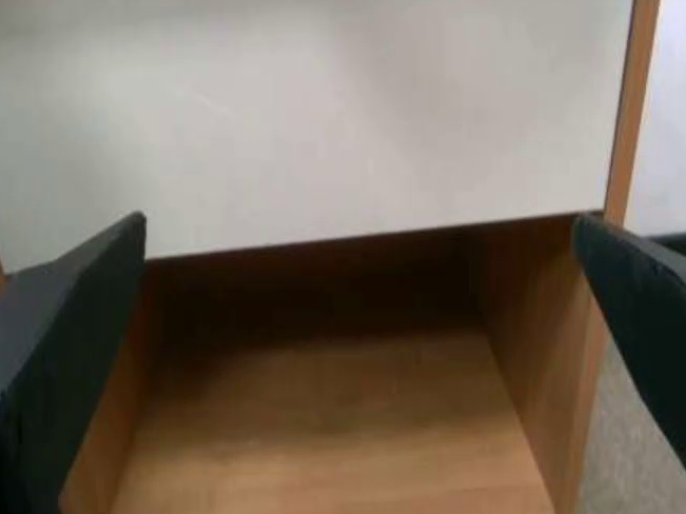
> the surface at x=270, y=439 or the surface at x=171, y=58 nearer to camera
surface at x=171, y=58
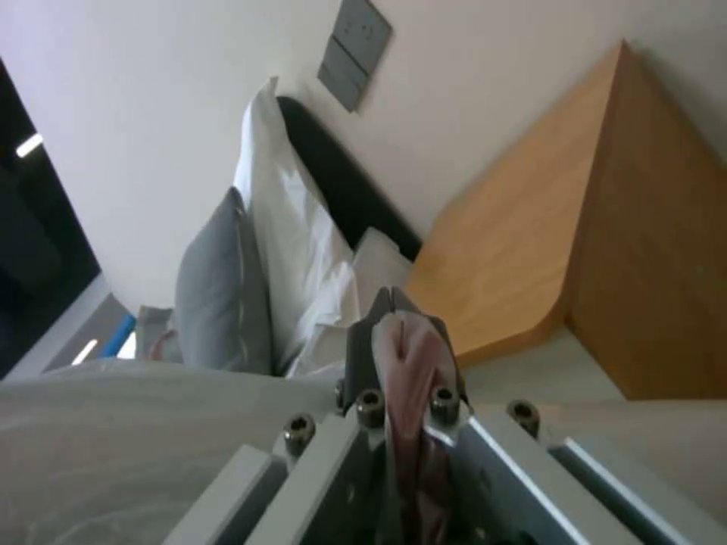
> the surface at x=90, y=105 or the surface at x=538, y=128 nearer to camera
surface at x=538, y=128
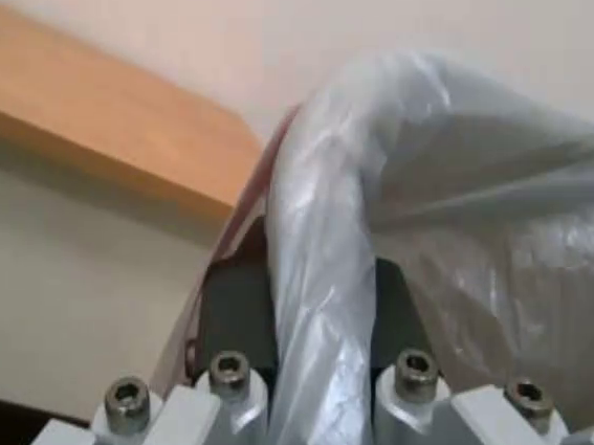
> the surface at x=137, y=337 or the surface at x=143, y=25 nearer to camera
surface at x=137, y=337
